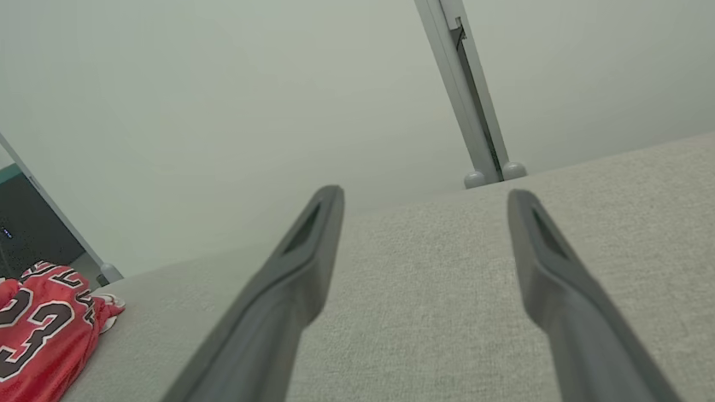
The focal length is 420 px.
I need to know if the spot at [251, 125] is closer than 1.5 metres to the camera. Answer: yes
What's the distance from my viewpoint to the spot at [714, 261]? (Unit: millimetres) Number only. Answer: 212
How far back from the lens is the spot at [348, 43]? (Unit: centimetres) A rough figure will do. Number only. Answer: 66
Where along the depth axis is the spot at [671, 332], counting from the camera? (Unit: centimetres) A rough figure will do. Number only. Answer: 19
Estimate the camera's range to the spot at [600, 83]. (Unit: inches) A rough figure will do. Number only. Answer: 22
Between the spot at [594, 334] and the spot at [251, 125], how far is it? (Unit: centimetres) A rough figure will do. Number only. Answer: 79
